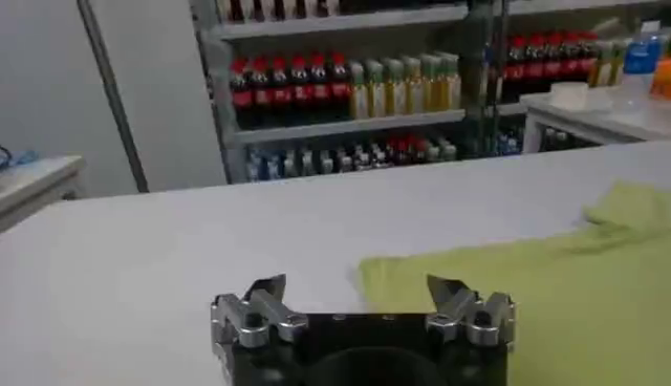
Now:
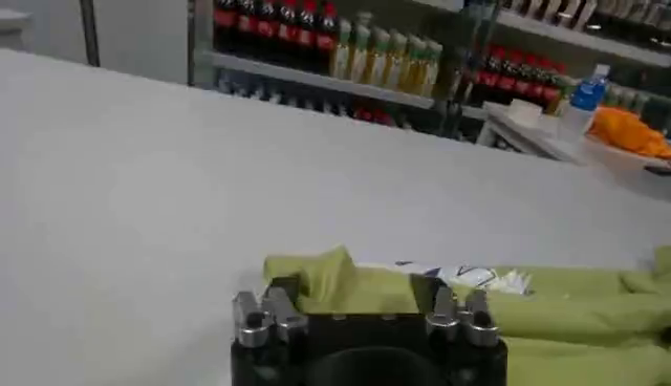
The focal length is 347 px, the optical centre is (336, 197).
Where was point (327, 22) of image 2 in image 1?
[339, 70]
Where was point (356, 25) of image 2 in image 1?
[367, 64]
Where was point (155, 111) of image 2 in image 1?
[211, 223]
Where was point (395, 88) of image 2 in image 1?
[422, 110]
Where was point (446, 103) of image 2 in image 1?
[479, 109]
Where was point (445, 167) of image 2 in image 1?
[521, 193]
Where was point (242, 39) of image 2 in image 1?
[263, 111]
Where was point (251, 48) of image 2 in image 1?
[273, 117]
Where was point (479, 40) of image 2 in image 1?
[496, 37]
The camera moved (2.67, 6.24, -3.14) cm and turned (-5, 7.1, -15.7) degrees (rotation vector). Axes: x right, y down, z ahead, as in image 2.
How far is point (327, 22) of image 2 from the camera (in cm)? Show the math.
Match in image 1: (339, 70)
Lens distortion: small
Corrected for the turn = (339, 70) rotated by (5, -7.1, 15.7) degrees = (336, 35)
Parallax in y = 35 - 22 = 13 px
Pixels from centre = 35 - 197 = -162 px
Depth = (focal length * move down - pixels from centre * move ahead) / parallax = (347 * 6.24 - (-162) * (-3.14)) / 13 = (2165.28 - 508.68) / 13 = 1656.6 / 13 = 127.4 cm
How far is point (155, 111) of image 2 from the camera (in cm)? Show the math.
Match in image 1: (211, 223)
Lens distortion: small
Corrected for the turn = (211, 223) rotated by (5, -7.1, 15.7) degrees = (162, 151)
Parallax in y = 151 - 111 = 40 px
Pixels from centre = 151 - 197 = -46 px
Depth = (focal length * move down - pixels from centre * move ahead) / parallax = (347 * 6.24 - (-46) * (-3.14)) / 40 = (2165.28 - 144.44) / 40 = 2020.84 / 40 = 50.5 cm
